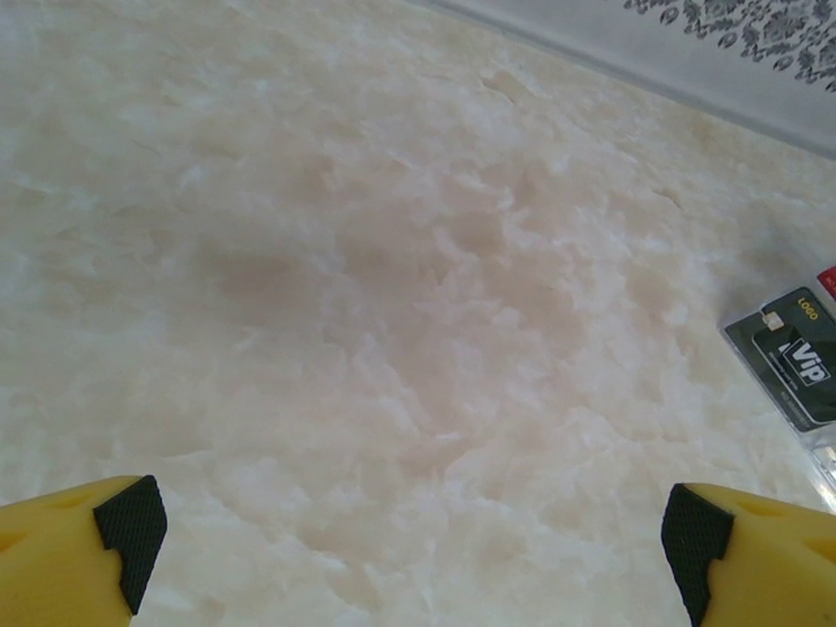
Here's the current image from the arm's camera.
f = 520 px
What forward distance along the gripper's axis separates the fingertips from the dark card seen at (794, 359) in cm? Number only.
22.7
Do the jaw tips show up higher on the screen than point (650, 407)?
no
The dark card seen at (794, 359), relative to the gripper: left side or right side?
right
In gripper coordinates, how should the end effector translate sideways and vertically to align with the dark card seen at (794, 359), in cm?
right 25.6 / down 10.3
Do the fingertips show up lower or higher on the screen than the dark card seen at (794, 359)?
lower
